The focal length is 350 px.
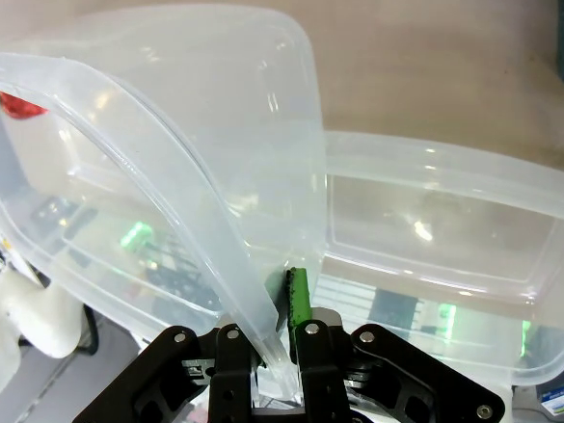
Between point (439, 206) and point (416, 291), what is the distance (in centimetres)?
12.5

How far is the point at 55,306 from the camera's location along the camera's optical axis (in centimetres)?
57.3

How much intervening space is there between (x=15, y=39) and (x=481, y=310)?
31.48 inches

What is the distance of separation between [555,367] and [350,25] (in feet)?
1.217

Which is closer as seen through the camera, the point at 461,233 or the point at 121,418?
the point at 121,418

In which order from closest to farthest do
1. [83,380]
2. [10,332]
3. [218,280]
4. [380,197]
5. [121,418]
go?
[121,418], [218,280], [380,197], [10,332], [83,380]

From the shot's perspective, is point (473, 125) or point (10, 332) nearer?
point (473, 125)

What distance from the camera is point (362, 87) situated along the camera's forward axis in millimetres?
274

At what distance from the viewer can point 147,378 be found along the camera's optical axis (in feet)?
0.284

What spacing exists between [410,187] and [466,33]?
0.491 feet

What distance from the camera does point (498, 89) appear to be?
0.224 meters

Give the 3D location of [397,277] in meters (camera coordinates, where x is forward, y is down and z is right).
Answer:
(0.384, 0.076, 0.133)

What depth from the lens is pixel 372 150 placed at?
305mm

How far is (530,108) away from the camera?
21.9cm

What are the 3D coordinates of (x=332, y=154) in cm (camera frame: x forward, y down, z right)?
(32.5, -5.4, 4.7)

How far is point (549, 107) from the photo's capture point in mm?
210

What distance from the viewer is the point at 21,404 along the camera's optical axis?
2.077 meters

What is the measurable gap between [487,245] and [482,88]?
0.523ft

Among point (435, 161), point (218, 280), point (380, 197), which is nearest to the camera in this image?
point (218, 280)

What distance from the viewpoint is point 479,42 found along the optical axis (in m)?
0.210

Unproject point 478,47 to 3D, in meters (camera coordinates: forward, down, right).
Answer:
(0.213, -0.122, 0.148)

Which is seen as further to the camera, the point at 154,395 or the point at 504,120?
the point at 504,120

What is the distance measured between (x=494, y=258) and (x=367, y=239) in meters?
0.140
